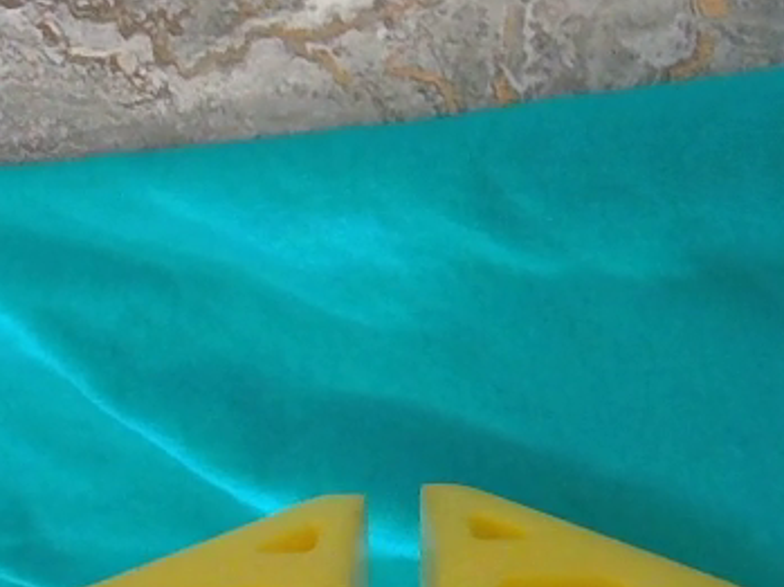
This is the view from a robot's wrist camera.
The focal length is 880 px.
(1) How far should the end effector advance along its axis to be level with the teal cloth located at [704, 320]? Answer in inches. Round it. Digits only.
Solution: 1
(2) So if I just push forward from here, do I pass within 1 inch of the teal cloth?
Solution: Nope.
